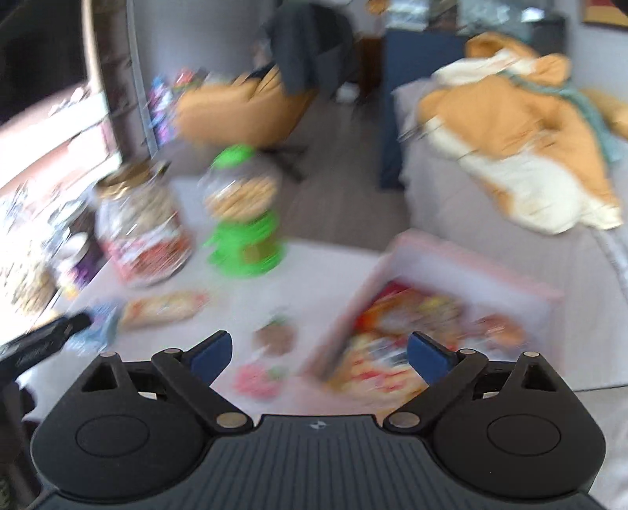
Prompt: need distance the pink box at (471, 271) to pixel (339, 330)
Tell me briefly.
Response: About 160 mm.

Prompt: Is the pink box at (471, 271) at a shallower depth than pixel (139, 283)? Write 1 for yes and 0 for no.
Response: 1

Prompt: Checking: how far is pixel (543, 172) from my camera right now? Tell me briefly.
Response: About 519 mm from the camera.

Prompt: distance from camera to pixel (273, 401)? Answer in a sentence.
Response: That's 241 mm.

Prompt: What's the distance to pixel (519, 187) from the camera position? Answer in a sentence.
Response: The depth is 567 mm.

